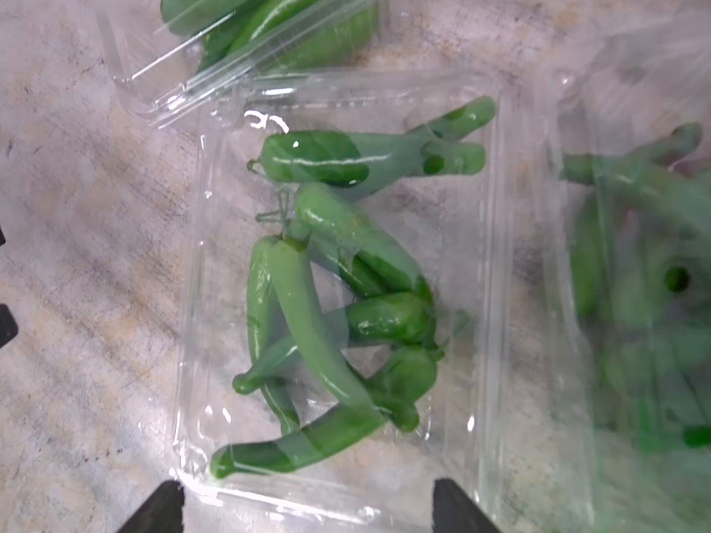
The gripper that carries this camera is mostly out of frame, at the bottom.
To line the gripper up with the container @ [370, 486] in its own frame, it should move 3 centimetres right and 8 centimetres down.
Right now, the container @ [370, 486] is 11 centimetres from the gripper tips.
